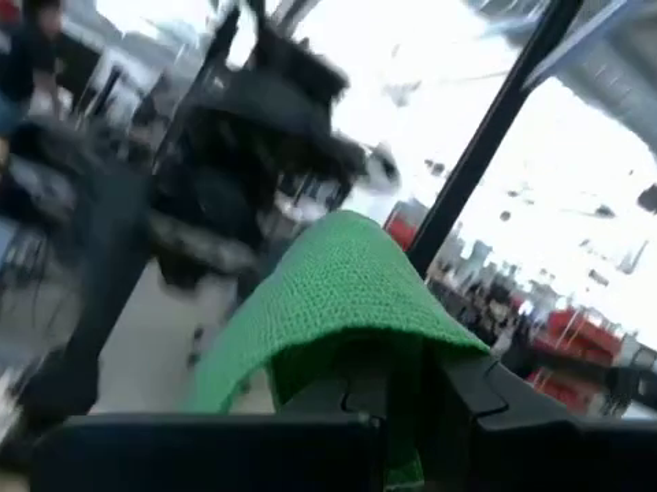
Question: Please report the distance between the lens and the surface at (219, 183). Answer in a sentence.
Answer: The camera is separated from the surface at (219, 183) by 0.23 meters.

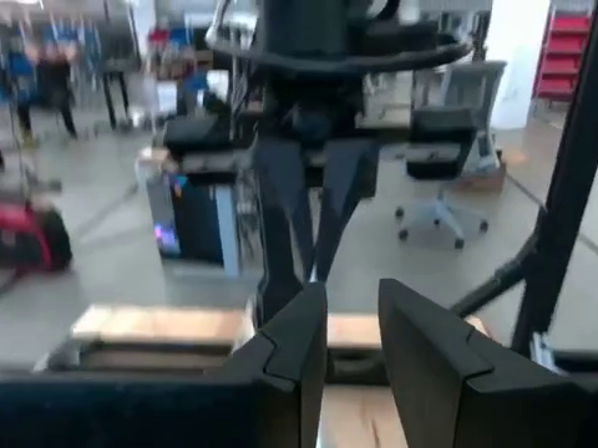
Question: Please report the distance between the lens and the surface at (299, 223). Answer in a sentence.
Answer: The camera is separated from the surface at (299, 223) by 0.22 meters.

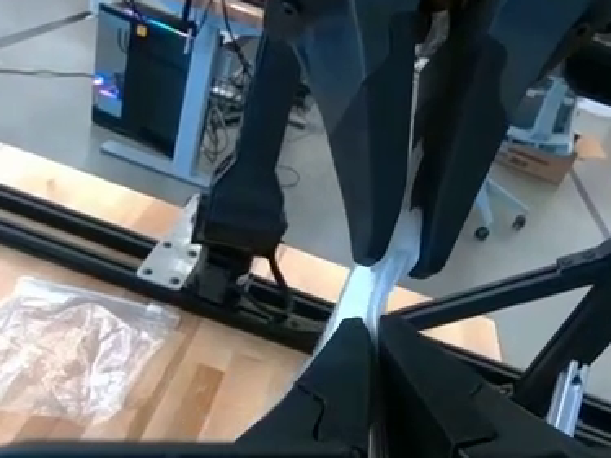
Question: Please report the distance between the lens and the surface at (305, 163). Answer in a sentence.
Answer: The camera is separated from the surface at (305, 163) by 2.75 meters.

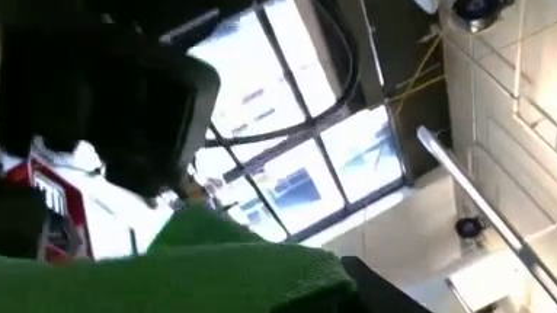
Question: Please report the distance between the lens and the surface at (307, 99). Answer in a sentence.
Answer: The camera is separated from the surface at (307, 99) by 4.15 meters.

